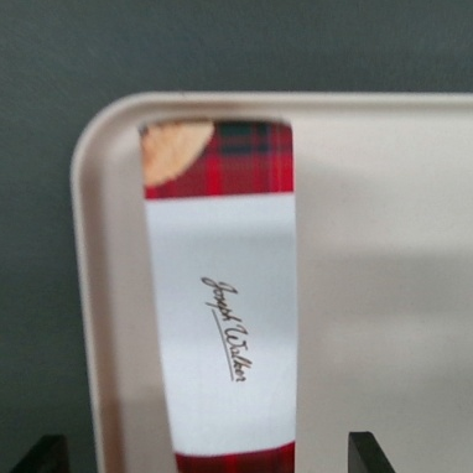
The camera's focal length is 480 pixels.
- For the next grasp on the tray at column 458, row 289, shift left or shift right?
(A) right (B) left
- (A) right
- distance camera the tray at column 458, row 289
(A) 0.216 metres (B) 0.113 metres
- (A) 0.216 metres
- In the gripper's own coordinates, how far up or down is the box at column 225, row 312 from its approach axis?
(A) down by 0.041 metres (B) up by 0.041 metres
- (B) up by 0.041 metres
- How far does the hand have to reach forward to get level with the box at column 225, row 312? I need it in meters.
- 0.009 metres
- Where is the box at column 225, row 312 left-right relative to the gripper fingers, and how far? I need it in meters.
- right by 0.007 metres
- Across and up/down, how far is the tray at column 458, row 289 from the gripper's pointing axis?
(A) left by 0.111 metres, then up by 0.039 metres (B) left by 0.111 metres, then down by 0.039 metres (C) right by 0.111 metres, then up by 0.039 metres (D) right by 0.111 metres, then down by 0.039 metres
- (C) right by 0.111 metres, then up by 0.039 metres
